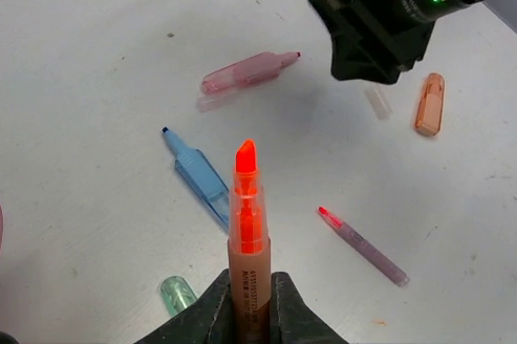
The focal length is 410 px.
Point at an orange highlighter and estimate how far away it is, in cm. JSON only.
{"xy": [429, 115], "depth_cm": 44.5}
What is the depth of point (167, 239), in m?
0.34
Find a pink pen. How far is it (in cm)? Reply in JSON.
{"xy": [263, 67], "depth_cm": 41.3}
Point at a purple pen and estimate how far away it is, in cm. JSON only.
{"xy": [345, 231], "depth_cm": 37.9}
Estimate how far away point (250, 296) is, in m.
0.11
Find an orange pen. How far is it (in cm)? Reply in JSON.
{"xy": [250, 238], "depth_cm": 9.9}
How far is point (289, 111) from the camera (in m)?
0.42
